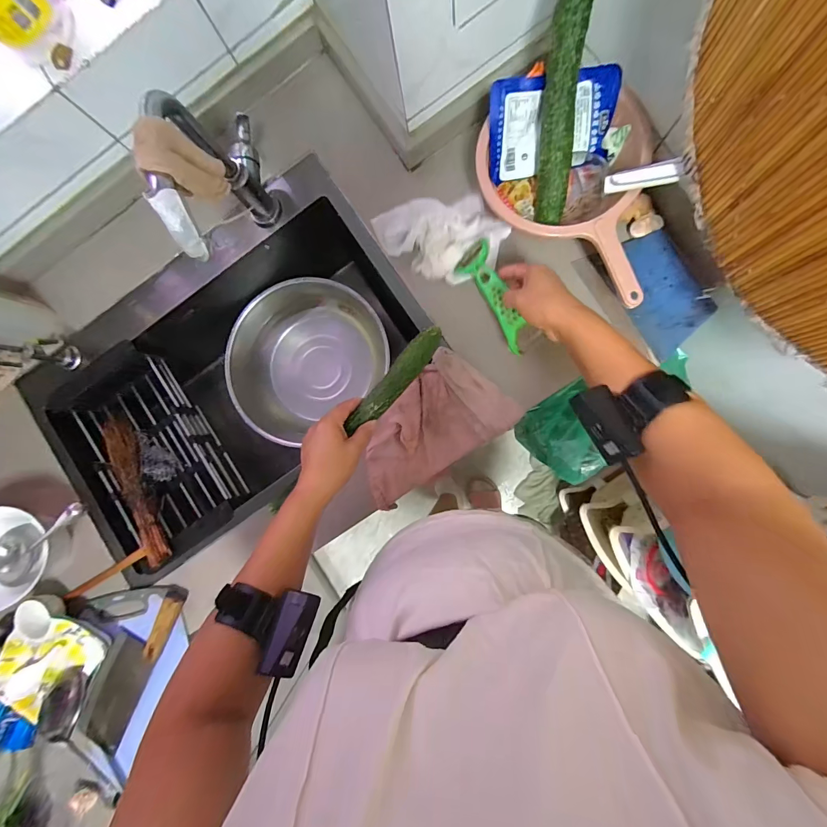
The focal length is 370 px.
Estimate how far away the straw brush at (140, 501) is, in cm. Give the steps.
Opposite edges: (114, 416), (158, 568)
Physical span across the line of sight ≈ 28.0 cm
Span in pixels = √((158 - 114)² + (568 - 416)²) = 158 px
Distance = focal length · physical span / span in pixels = 370 · 28.0 / 158 = 65.6 cm
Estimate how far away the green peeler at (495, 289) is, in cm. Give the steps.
Opposite edges: (469, 250), (517, 354)
Physical span across the line of sight ≈ 16.3 cm
Span in pixels = √((517 - 469)² + (354 - 250)²) = 115 px
Distance = focal length · physical span / span in pixels = 370 · 16.3 / 115 = 52.4 cm
